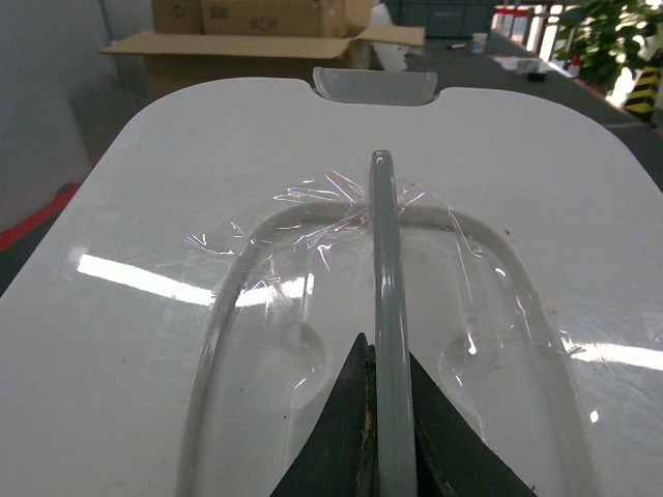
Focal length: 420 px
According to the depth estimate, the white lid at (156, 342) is 11.9 cm from the camera.
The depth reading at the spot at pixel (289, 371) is 11.6 cm.
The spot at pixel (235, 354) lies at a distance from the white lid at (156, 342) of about 2.3 cm.
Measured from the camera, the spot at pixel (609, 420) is 10.5 cm away.
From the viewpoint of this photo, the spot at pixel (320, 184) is 16.3 cm away.
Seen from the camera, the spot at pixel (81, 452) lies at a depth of 10.1 cm.
